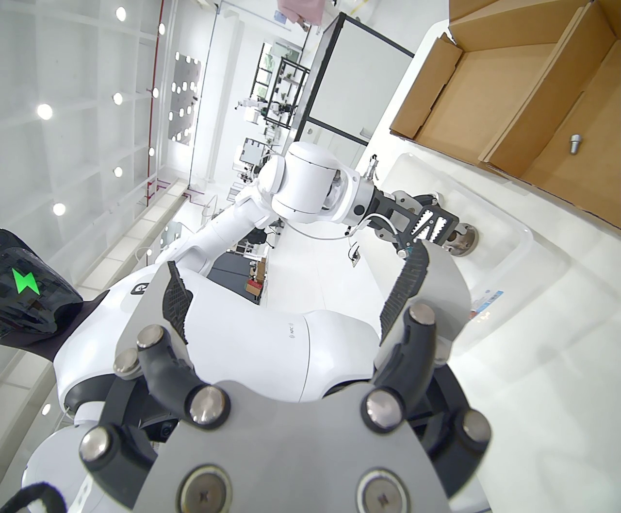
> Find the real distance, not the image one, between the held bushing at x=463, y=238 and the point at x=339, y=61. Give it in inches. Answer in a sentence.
The segment joining the held bushing at x=463, y=238 and the point at x=339, y=61 has a length of 34.9 inches.
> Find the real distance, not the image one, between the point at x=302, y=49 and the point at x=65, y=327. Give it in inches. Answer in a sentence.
The segment joining the point at x=302, y=49 and the point at x=65, y=327 has a length of 281.4 inches.
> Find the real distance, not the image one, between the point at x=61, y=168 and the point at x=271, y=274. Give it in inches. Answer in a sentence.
The segment joining the point at x=61, y=168 and the point at x=271, y=274 has a length of 174.9 inches.
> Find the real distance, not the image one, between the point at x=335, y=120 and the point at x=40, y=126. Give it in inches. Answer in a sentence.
The segment joining the point at x=335, y=120 and the point at x=40, y=126 has a length of 206.8 inches.
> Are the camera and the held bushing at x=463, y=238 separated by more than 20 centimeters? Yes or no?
yes
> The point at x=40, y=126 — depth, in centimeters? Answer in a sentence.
From the lens, the point at x=40, y=126 is about 356.4 centimeters away.
